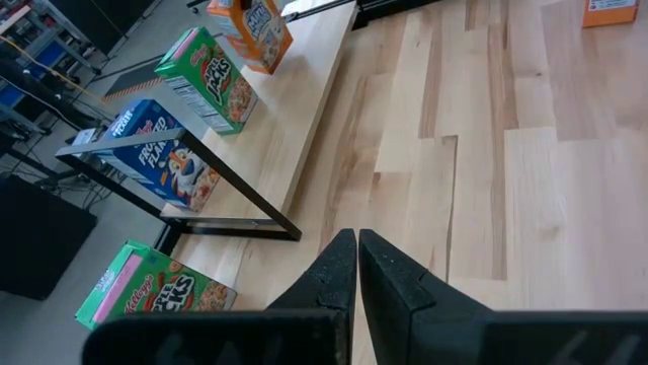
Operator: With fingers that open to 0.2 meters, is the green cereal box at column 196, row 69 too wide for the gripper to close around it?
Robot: no
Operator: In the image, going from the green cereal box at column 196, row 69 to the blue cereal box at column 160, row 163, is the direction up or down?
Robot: down
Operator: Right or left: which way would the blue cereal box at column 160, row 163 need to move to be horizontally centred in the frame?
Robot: right
